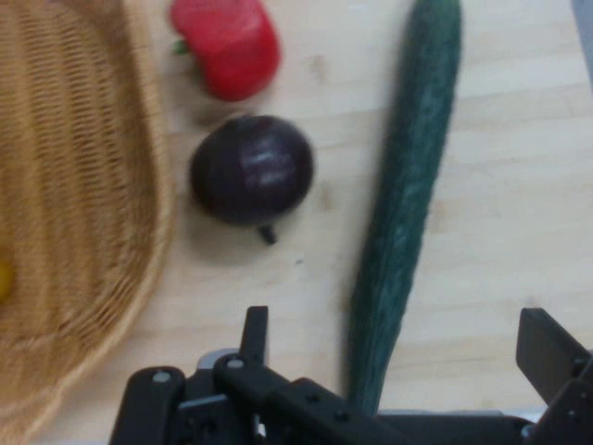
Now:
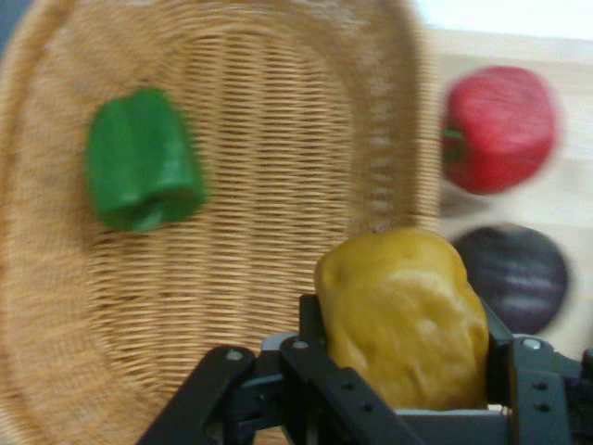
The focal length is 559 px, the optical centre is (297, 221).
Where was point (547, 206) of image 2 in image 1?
[302, 99]
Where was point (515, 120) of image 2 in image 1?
[227, 18]
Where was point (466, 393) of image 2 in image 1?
out of view
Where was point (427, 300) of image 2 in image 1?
out of view
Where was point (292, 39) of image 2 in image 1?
out of view
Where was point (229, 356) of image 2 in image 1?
on the gripper
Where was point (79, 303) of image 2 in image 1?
out of view
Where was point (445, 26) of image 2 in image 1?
out of view
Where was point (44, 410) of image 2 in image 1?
out of view
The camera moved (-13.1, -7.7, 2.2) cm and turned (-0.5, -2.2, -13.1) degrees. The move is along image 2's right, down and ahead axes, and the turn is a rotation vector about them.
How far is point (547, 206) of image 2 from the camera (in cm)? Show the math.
In image 1: (302, 99)
Lens distortion: small
Corrected for the turn = (302, 99) rotated by (0.5, 2.2, 13.1) degrees = (352, 100)
Parallax in x = 352 − 547 = -195 px
Pixels from centre = 352 − 297 = 55 px
Depth = (focal length × move right − pixels from centre × move ahead) ÷ parallax = (559 × (-13.1) − 55 × 2.2) ÷ (-195) = (-7322.9 − 121) ÷ (-195) = -7443.9 ÷ (-195) = 38.2 cm
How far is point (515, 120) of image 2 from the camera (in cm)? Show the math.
In image 1: (227, 18)
Lens distortion: small
Corrected for the turn = (227, 18) rotated by (0.5, 2.2, 13.1) degrees = (297, 5)
Parallax in x = 297 − 515 = -218 px
Pixels from centre = 297 − 297 = 0 px
Depth = (focal length × move right − pixels from centre × move ahead) ÷ parallax = (559 × (-13.1) − 0 × 2.2) ÷ (-218) = (-7322.9 − 0) ÷ (-218) = -7322.9 ÷ (-218) = 33.6 cm
